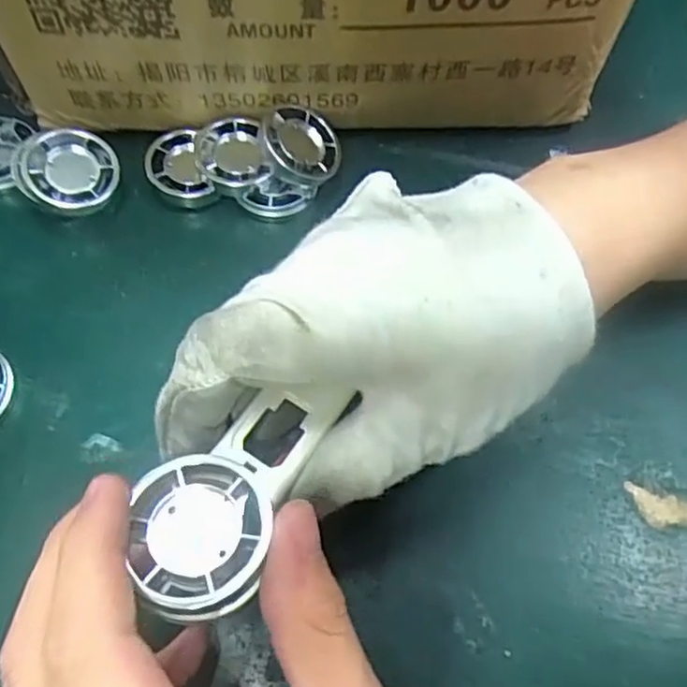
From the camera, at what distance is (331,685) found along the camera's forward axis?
157mm

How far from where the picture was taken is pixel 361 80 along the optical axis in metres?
0.29

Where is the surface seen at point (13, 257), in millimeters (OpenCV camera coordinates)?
(-145, -38, 301)

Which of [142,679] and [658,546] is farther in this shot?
[658,546]

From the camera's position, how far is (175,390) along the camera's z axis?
174mm

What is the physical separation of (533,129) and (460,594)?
0.22 metres

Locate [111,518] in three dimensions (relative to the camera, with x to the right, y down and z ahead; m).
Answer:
(-0.053, 0.040, 0.157)

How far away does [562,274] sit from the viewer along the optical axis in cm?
19.0

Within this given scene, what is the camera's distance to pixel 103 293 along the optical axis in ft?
0.96

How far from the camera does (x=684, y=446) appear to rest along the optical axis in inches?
10.64

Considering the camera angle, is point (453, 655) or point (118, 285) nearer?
point (453, 655)

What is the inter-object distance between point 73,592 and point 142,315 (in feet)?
0.52

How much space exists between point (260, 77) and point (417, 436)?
18.0 cm

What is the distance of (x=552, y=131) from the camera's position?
339 millimetres

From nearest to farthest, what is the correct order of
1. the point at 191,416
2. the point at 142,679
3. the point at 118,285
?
1. the point at 142,679
2. the point at 191,416
3. the point at 118,285

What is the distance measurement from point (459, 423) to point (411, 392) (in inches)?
0.79

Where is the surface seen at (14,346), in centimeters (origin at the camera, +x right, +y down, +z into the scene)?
(-13.3, 0.1, 27.7)

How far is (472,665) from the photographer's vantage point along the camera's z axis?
9.07 inches

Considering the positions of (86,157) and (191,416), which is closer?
(191,416)

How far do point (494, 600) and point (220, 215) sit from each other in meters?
0.20

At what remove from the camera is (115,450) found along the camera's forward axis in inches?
10.18

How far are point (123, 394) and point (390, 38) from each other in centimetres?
17.7

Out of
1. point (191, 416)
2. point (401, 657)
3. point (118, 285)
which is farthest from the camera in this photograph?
point (118, 285)
